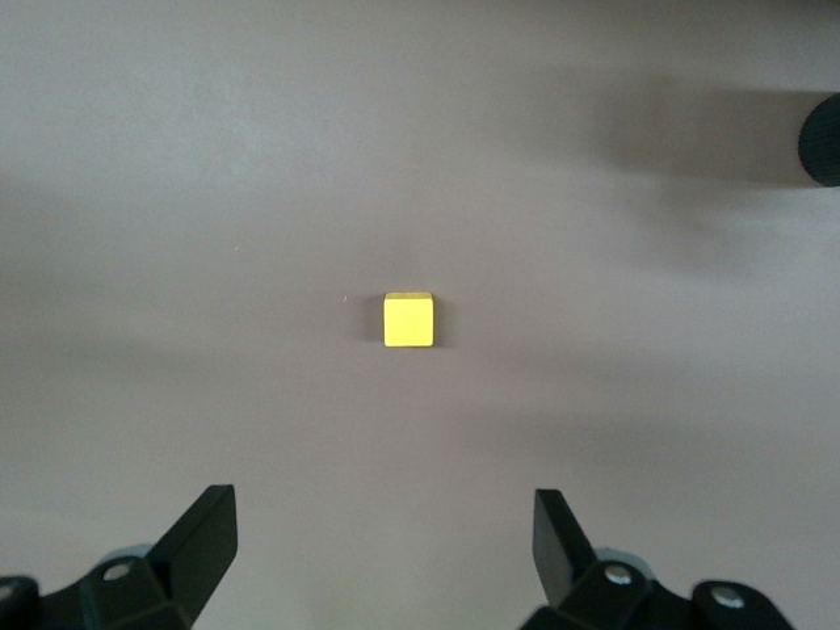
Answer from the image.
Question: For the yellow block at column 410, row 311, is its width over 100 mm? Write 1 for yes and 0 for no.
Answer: 0

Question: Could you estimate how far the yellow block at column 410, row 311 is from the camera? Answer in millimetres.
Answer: Around 512 mm.

